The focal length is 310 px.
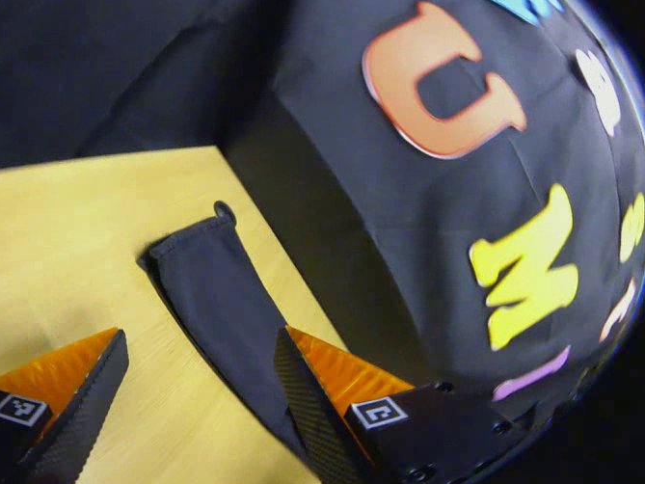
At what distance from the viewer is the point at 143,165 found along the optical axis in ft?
1.140

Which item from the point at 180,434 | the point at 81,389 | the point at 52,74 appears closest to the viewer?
the point at 81,389

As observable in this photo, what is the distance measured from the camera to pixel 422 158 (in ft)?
1.730

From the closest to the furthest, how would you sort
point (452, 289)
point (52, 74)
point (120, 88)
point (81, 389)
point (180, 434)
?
point (81, 389)
point (180, 434)
point (52, 74)
point (120, 88)
point (452, 289)

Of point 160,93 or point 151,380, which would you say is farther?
point 160,93

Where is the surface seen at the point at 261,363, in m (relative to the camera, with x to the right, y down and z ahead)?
(-0.065, 0.178, 0.365)

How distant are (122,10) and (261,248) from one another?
552 millimetres

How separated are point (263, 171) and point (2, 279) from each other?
1.633 ft

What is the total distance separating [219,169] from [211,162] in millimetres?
22

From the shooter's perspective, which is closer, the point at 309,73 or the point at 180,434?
the point at 180,434

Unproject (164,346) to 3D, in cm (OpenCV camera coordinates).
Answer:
(-14.1, 11.9, 25.2)

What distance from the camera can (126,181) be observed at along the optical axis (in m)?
0.305

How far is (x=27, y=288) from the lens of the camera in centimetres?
14.7

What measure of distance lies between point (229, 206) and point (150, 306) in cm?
29.6

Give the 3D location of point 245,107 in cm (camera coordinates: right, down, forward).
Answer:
(-13.2, -29.0, 52.3)

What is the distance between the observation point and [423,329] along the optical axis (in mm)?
634

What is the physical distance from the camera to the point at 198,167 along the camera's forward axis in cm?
48.5

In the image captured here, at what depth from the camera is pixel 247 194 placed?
60.2cm

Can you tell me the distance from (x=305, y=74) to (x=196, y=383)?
1.816 feet

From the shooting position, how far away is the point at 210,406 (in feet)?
0.874

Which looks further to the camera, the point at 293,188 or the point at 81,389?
the point at 293,188

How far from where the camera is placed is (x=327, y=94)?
494 mm

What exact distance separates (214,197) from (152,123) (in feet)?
0.834
